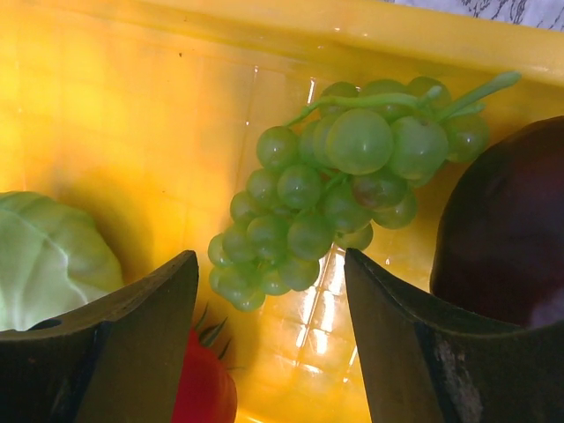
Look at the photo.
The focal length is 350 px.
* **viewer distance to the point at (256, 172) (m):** 0.147
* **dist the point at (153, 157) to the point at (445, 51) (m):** 0.149
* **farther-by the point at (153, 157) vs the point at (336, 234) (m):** 0.048
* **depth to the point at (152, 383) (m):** 0.096
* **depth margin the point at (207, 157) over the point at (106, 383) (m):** 0.107
